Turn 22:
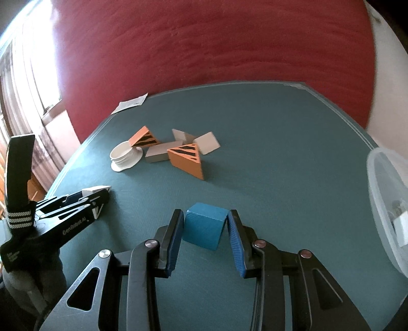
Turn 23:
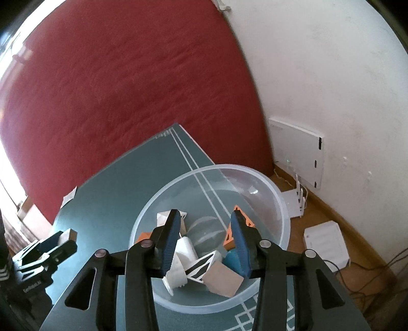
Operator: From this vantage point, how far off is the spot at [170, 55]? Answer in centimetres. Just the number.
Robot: 63.1
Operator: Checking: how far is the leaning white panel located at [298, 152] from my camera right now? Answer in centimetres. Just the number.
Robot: 81.8
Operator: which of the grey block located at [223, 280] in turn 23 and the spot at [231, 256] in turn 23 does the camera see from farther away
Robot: spot at [231, 256] in turn 23
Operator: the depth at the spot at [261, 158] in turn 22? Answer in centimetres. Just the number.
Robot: 19.1
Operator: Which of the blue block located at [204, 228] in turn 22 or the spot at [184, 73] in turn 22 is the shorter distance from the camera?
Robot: blue block located at [204, 228] in turn 22
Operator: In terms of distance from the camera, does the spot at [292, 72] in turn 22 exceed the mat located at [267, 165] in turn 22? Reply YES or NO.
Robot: YES
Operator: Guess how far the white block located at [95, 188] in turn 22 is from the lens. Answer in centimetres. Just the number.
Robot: 18.9
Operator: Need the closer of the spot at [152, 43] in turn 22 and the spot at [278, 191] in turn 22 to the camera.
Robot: spot at [278, 191] in turn 22
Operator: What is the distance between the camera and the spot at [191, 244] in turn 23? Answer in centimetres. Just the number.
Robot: 19.5
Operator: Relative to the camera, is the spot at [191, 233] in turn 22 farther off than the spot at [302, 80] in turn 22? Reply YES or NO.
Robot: NO
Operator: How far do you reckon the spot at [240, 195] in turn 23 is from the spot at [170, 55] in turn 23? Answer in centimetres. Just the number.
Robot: 77.0
